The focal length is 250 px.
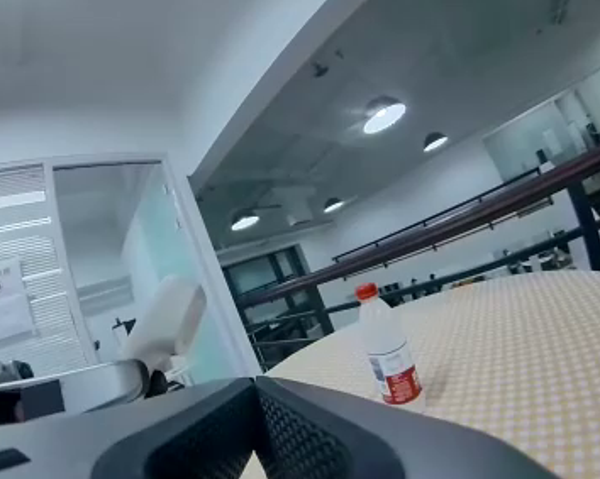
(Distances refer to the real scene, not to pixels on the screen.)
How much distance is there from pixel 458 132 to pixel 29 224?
22.953ft

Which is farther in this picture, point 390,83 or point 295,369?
point 390,83

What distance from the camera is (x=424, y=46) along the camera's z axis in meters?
3.165

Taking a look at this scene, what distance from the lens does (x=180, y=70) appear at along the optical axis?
2010 millimetres

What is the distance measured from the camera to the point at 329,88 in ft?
10.373

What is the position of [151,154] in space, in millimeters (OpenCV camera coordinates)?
(-1218, -734, 1867)

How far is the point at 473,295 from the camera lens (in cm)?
72.3

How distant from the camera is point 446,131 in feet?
16.830

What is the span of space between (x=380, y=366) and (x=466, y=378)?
0.179m

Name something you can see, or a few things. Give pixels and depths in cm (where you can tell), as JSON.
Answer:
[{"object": "table", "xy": [561, 349]}, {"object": "bottle", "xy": [390, 352], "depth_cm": 35.0}]

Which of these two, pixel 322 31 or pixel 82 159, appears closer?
pixel 322 31

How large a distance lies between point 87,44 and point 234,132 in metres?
1.774

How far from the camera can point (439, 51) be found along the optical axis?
130.92 inches

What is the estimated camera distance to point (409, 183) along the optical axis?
19.661 ft

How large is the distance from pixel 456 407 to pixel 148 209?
7.814 feet

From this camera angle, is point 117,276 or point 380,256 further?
point 117,276

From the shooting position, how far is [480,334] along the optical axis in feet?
1.628

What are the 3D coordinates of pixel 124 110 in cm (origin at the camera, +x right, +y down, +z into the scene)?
(-151.1, -118.6, 181.9)
